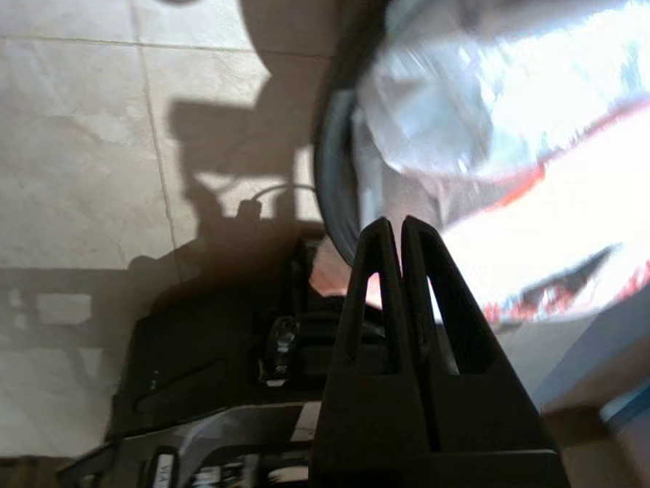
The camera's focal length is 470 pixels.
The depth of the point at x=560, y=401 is 120.0 centimetres.
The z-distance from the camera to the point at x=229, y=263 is 64.8 centimetres.
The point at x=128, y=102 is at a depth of 47.2 centimetres.
